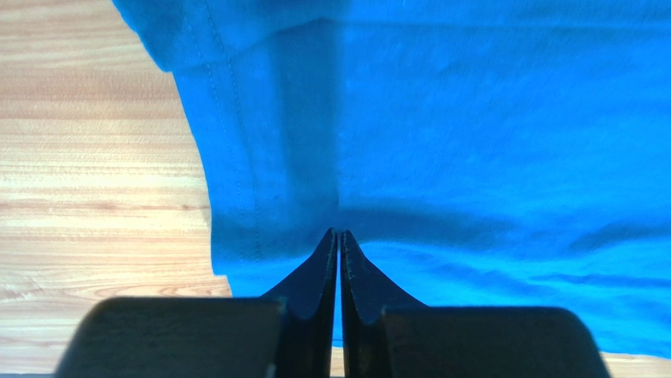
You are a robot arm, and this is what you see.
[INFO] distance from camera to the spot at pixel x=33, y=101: 11.9 centimetres
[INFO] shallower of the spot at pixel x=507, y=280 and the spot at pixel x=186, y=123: the spot at pixel x=186, y=123
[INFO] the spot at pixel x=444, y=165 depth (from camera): 13.9 centimetres
